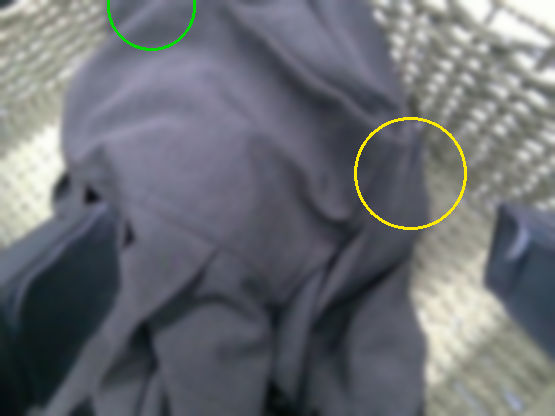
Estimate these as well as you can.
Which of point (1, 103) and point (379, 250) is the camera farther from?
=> Point (1, 103)
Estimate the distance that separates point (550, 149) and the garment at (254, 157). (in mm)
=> About 122 millimeters
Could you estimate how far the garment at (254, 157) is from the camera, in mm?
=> About 154 millimeters
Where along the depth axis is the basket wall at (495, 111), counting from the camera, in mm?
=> About 166 millimeters
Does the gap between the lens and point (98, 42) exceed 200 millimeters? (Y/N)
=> Y
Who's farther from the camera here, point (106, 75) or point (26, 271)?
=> Point (106, 75)
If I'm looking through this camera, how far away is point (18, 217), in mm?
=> About 265 millimeters
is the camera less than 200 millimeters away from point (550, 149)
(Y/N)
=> Y
